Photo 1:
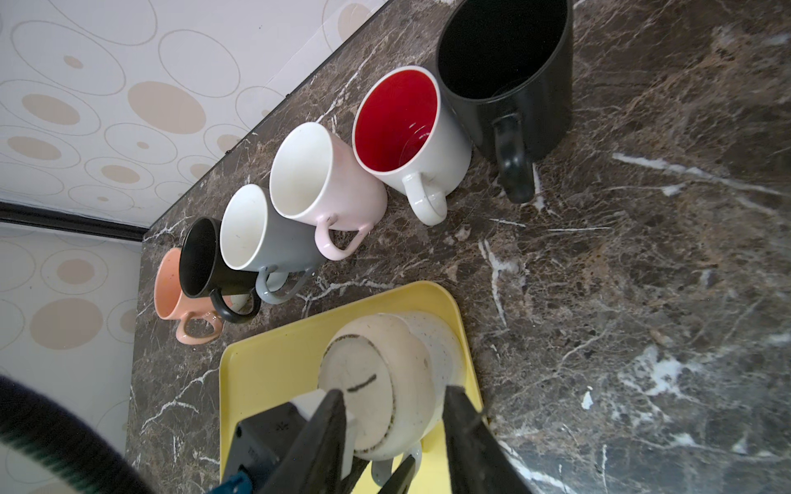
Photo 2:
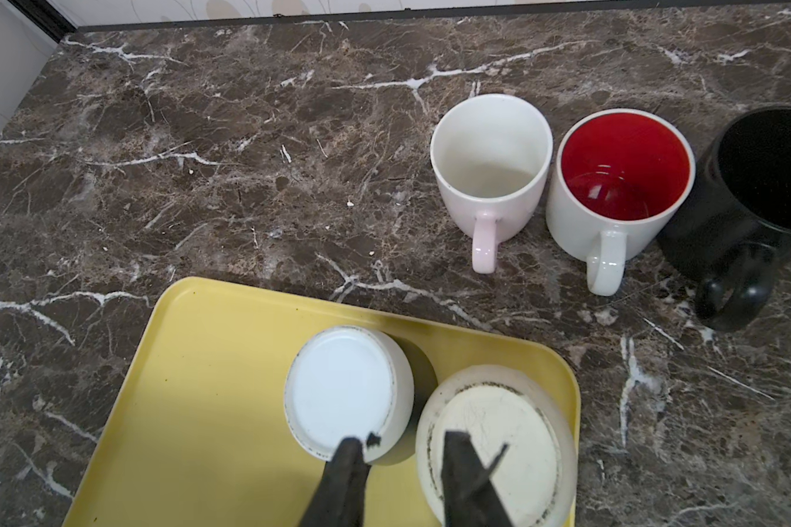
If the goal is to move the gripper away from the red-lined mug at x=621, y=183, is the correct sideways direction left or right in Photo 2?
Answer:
left
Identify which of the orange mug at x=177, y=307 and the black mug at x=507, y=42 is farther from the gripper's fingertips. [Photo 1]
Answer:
the orange mug
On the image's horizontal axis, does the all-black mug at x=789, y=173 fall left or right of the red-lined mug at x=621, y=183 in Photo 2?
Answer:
right
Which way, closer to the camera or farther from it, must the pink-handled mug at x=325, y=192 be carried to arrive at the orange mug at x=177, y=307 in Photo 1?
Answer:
farther
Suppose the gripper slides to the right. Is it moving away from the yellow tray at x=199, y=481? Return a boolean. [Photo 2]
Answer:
true
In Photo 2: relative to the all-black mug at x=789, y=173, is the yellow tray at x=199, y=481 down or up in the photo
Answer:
down
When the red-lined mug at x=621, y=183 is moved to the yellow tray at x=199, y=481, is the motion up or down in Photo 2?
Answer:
down
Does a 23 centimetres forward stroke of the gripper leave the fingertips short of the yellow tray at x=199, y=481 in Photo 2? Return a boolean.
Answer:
false
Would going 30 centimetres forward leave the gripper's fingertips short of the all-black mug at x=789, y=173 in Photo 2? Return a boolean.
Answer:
false
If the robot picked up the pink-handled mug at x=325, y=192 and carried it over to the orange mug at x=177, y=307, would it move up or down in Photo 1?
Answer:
down
